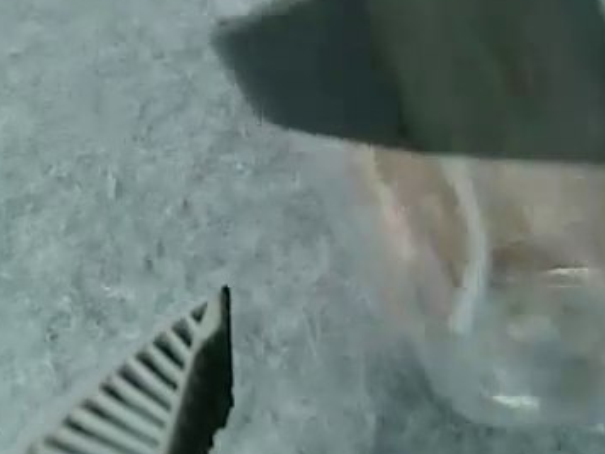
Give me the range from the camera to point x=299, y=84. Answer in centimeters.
10.9
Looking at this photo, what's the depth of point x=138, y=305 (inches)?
10.4
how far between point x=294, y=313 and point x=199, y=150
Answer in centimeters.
7.9
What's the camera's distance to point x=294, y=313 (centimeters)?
25.4
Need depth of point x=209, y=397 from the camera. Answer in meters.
0.111
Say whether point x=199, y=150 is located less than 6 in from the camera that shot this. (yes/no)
no
